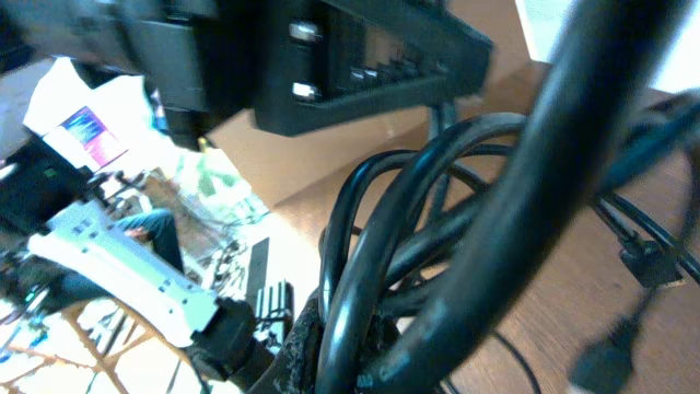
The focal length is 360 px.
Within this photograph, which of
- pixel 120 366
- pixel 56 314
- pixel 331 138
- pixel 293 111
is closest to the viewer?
pixel 293 111

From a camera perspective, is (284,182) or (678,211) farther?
(284,182)

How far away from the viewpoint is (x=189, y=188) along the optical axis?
2684mm

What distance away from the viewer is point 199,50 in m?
0.104

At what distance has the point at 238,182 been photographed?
2823 mm

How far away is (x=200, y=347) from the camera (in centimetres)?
41.3

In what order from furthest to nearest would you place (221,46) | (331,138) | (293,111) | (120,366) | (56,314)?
(120,366) → (56,314) → (331,138) → (293,111) → (221,46)

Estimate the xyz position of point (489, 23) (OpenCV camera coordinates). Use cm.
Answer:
(35.6, -43.0, 88.3)

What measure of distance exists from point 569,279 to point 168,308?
0.475m

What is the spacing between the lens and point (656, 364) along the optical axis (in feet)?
1.072

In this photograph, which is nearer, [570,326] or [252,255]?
[570,326]

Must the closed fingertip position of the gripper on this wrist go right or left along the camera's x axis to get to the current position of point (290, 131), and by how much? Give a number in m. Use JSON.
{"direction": "left", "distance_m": 0.022}

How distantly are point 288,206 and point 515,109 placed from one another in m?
0.609

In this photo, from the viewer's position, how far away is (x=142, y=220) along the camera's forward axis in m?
1.850

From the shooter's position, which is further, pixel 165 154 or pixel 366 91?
pixel 165 154

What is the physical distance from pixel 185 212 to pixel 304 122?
2.837 m

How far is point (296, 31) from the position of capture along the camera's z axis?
0.117m

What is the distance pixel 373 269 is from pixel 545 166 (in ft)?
0.129

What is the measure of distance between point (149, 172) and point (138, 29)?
8.996ft

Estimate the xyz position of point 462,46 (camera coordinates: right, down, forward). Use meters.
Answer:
(0.037, -0.048, 0.114)

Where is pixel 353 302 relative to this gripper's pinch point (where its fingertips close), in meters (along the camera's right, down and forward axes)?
(0.002, -0.014, -0.024)

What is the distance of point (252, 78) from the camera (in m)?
0.132

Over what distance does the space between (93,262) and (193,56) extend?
1.184ft

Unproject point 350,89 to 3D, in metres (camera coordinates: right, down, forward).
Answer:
(0.001, -0.040, 0.132)

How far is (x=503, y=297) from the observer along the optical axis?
0.162 ft

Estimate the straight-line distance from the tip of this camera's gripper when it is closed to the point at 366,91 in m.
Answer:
0.081

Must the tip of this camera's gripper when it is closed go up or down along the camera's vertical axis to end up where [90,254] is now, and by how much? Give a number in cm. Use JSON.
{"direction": "down", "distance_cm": 2.7}
